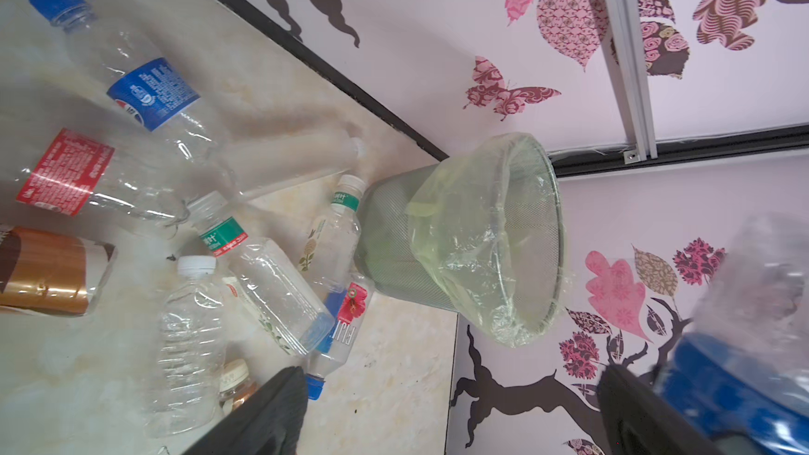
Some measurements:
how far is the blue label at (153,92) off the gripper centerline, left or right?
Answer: Close to 26.8 centimeters left.
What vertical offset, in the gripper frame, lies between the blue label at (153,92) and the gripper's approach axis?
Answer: Jog 4.9 centimeters up.
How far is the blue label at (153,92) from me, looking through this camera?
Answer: I'd estimate 28.3 centimeters.
